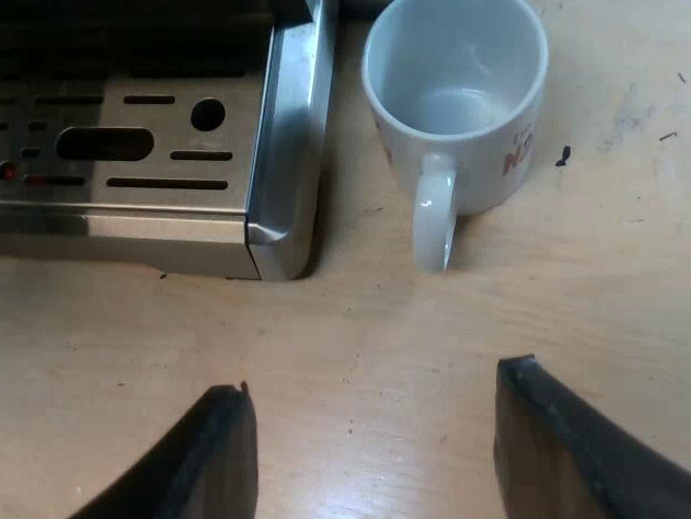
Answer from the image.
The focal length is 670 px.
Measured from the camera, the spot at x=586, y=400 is 13in away.
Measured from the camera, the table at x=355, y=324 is 14in away.
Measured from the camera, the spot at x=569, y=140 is 15in away.
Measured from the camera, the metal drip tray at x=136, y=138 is 14in away.
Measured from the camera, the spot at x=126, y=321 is 15in away.
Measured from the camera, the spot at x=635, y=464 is 3in away.
